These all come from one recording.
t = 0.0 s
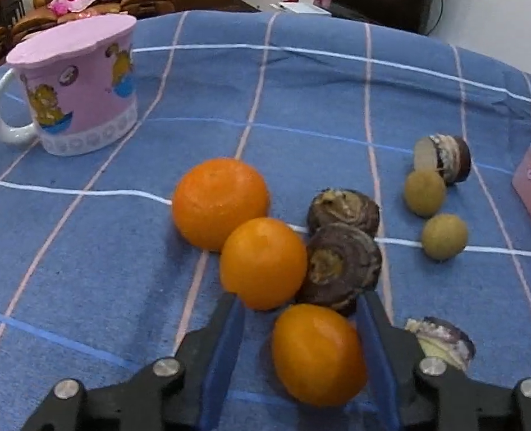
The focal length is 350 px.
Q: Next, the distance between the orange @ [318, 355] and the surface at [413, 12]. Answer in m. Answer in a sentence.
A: The distance of the orange @ [318, 355] from the surface at [413, 12] is about 1.641 metres.
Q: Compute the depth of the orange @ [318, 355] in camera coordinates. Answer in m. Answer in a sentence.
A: The orange @ [318, 355] sits 0.107 metres from the camera.
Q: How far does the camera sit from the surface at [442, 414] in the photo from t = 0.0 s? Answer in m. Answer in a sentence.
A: The surface at [442, 414] in the photo from t = 0.0 s sits 0.058 metres from the camera.
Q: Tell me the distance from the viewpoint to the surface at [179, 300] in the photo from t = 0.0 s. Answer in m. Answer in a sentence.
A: Measured from the camera, the surface at [179, 300] in the photo from t = 0.0 s is 0.147 metres away.
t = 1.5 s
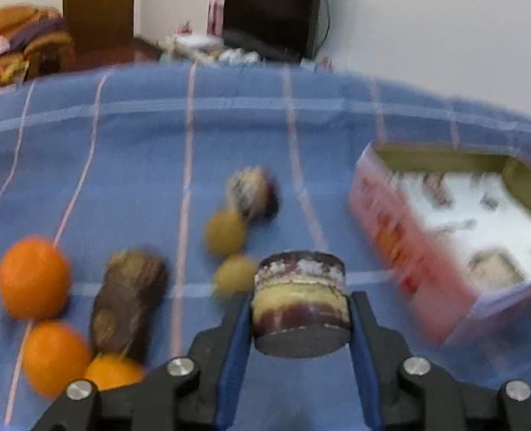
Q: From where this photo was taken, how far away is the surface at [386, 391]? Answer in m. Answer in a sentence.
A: The depth of the surface at [386, 391] is 0.070 metres.
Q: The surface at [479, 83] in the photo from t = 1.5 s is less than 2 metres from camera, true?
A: yes
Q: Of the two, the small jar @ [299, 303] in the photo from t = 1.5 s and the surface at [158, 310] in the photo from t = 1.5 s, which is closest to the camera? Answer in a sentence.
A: In the depth comparison of the small jar @ [299, 303] in the photo from t = 1.5 s and the surface at [158, 310] in the photo from t = 1.5 s, the closer one is the small jar @ [299, 303] in the photo from t = 1.5 s.
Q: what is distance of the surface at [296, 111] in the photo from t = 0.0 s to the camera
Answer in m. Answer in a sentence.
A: In camera coordinates, the surface at [296, 111] in the photo from t = 0.0 s has a depth of 0.261 metres.
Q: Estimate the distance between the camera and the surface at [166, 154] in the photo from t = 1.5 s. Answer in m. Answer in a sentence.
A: The surface at [166, 154] in the photo from t = 1.5 s is at a depth of 0.281 metres.
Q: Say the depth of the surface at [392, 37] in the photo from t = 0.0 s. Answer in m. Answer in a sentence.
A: The surface at [392, 37] in the photo from t = 0.0 s lies at roughly 0.276 metres from the camera.
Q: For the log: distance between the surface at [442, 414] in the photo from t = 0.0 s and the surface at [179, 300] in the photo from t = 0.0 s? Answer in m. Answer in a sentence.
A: In the real scene, the surface at [442, 414] in the photo from t = 0.0 s and the surface at [179, 300] in the photo from t = 0.0 s are separated by 0.117 metres, point to point.
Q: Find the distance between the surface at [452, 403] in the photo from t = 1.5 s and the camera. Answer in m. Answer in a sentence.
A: In camera coordinates, the surface at [452, 403] in the photo from t = 1.5 s has a depth of 0.060 metres.
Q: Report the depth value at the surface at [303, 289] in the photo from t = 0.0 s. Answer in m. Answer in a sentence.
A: The distance from the camera to the surface at [303, 289] in the photo from t = 0.0 s is 0.140 metres.
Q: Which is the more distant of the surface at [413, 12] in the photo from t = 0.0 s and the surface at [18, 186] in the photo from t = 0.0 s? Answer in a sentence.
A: Comparing how far the surface at [413, 12] in the photo from t = 0.0 s and the surface at [18, 186] in the photo from t = 0.0 s are from the camera, the farther is the surface at [413, 12] in the photo from t = 0.0 s.
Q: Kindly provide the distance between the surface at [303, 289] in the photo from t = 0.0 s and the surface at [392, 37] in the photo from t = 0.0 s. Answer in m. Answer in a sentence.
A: The straight-line distance between the surface at [303, 289] in the photo from t = 0.0 s and the surface at [392, 37] in the photo from t = 0.0 s is 0.261 metres.
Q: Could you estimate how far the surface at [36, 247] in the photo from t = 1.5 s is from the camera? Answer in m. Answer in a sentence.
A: The estimated depth of the surface at [36, 247] in the photo from t = 1.5 s from the camera is 0.163 metres.
